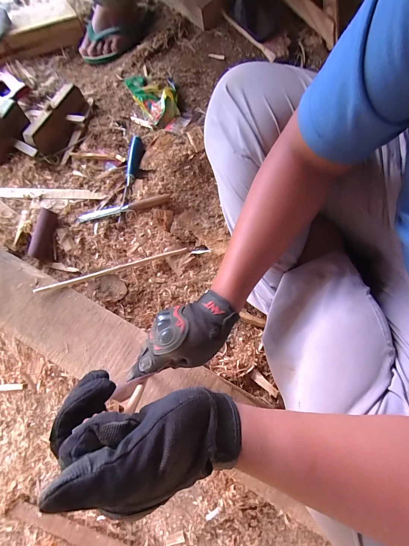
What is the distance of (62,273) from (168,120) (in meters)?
0.457

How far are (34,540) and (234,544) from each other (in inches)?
13.24

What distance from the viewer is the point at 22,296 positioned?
497 mm

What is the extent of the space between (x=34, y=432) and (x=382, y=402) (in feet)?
1.897

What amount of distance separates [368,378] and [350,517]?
0.134m

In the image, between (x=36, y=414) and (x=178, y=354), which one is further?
(x=36, y=414)

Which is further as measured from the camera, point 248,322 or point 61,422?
point 248,322

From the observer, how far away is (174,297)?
53.7 cm

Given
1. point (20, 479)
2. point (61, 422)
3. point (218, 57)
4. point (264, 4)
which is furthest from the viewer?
point (264, 4)

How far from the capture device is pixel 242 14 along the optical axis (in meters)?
0.821

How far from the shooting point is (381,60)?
0.699 feet

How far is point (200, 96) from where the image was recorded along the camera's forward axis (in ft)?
2.305

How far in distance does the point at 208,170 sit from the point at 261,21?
2.212ft

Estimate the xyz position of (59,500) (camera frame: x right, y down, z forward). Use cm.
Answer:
(-7.7, 12.3, 13.9)

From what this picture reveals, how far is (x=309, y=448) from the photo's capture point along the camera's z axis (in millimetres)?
209

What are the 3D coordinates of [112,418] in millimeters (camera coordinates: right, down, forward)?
(-67, 107, 190)

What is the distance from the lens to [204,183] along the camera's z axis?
63.4cm

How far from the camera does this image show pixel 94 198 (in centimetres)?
61.5

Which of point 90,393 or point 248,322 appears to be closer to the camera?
point 90,393

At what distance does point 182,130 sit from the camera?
64.9 centimetres

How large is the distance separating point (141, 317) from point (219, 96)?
1.350ft

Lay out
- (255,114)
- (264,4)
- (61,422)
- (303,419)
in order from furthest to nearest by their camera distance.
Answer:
1. (264,4)
2. (255,114)
3. (303,419)
4. (61,422)

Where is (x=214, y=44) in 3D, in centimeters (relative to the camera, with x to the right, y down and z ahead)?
(3.1, -62.7, 74.6)
